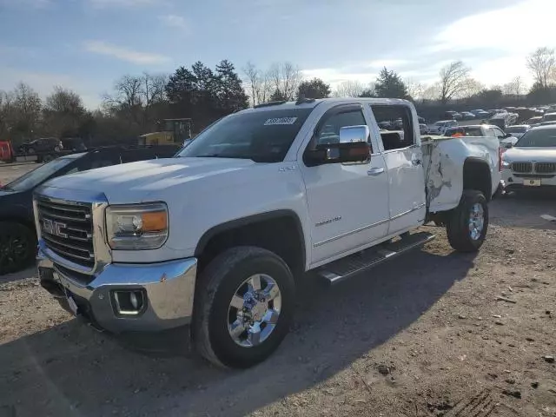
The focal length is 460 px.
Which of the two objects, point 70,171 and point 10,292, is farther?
point 70,171

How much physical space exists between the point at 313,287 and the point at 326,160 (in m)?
1.94

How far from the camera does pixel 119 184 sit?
315 cm

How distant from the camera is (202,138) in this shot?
491 centimetres

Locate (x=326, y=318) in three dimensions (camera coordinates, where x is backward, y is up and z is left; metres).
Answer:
(-4.43, -1.07, -0.47)

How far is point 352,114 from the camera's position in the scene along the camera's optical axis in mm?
4609

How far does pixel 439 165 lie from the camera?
18.7 ft

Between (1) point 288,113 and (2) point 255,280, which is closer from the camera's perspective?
(2) point 255,280

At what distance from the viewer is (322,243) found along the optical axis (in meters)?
3.97

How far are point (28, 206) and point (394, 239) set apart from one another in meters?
5.13

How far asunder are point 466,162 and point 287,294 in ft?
12.7

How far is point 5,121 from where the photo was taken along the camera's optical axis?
186ft

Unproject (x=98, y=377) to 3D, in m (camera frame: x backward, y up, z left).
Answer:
(-3.49, -1.29, 1.37)

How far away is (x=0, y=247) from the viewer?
6309mm

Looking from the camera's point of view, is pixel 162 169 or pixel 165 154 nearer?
pixel 162 169

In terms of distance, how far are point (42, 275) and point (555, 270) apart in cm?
552

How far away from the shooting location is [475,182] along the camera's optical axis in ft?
22.3

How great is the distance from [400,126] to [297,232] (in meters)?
2.34

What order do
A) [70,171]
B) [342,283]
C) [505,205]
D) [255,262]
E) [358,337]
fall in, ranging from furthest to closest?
[505,205] → [70,171] → [342,283] → [358,337] → [255,262]

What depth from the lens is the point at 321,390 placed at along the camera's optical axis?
10.5 feet

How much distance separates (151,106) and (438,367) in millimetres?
81707

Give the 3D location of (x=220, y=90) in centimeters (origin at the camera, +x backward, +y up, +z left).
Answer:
(-7425, 1914, 939)

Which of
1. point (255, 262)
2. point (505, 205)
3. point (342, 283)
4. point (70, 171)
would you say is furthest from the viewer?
point (505, 205)
